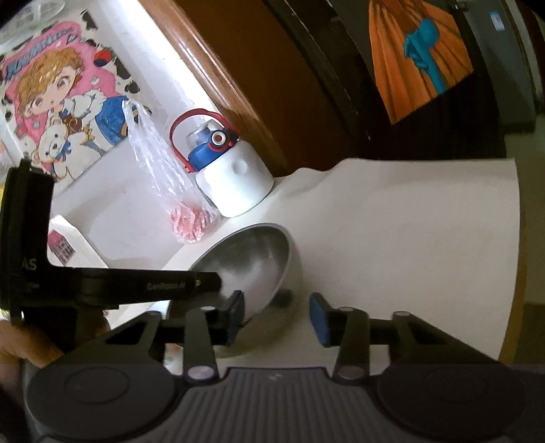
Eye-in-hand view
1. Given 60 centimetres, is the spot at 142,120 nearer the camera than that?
yes
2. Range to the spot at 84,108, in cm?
35.9 centimetres
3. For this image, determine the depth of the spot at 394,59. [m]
0.552 metres
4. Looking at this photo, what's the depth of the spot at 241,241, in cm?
20.7 centimetres
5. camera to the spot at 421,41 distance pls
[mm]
556 millimetres
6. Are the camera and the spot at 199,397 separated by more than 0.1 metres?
no
